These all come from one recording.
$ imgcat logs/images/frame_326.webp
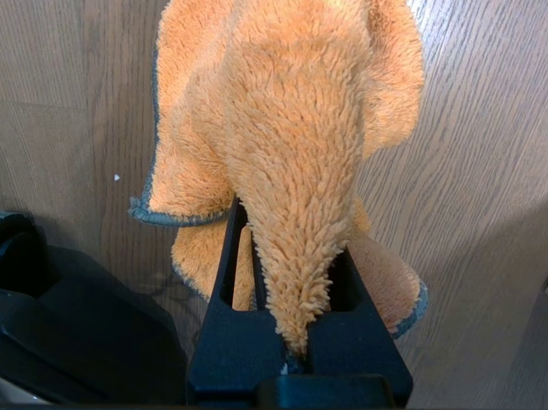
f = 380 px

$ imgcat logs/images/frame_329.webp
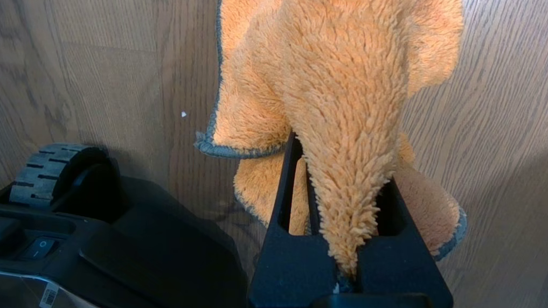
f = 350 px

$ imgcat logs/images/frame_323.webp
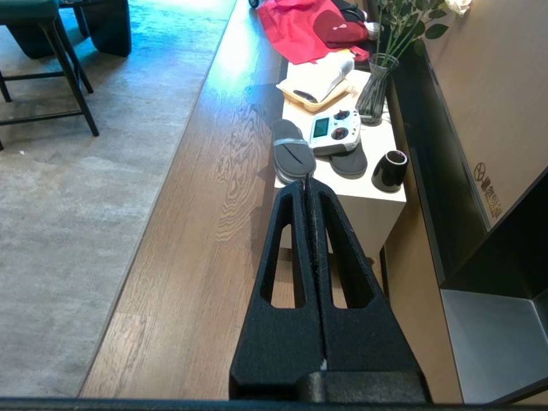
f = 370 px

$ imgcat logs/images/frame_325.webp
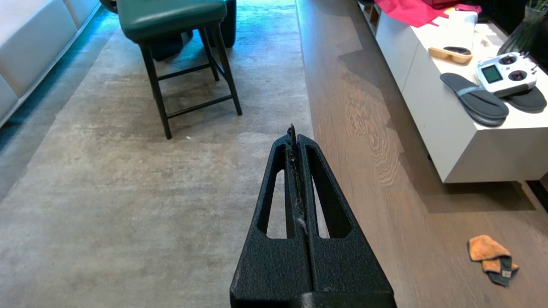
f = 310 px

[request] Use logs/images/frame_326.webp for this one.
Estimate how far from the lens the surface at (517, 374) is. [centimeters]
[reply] 62.3 centimeters
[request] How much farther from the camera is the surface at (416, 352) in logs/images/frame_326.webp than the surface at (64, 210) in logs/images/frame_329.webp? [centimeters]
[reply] 17.4 centimeters
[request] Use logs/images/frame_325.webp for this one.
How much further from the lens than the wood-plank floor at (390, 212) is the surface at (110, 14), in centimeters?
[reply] 135.6 centimeters
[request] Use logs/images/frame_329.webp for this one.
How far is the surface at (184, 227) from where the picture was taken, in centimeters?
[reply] 52.3 centimeters
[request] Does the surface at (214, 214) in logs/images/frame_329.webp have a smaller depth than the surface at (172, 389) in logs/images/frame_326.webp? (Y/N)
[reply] N
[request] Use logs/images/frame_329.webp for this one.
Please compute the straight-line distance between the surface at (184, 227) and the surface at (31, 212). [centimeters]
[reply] 19.2 centimeters
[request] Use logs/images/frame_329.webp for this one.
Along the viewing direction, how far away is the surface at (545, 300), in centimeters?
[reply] 57.6 centimeters
